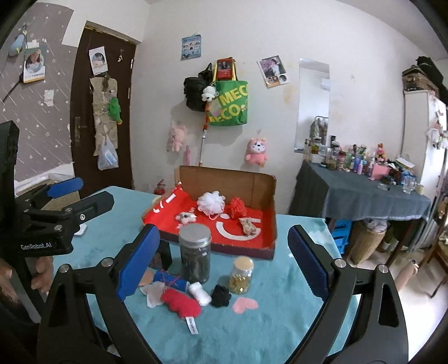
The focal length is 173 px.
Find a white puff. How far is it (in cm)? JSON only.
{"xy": [212, 203], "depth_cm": 54.9}
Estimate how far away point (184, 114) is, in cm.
155.0
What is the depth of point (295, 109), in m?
1.309
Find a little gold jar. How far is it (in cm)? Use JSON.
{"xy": [242, 275], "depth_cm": 27.1}
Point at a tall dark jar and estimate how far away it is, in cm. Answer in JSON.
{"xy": [195, 255], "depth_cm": 27.6}
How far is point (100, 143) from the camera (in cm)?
129.0
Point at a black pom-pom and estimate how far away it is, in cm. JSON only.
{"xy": [220, 296], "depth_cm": 25.7}
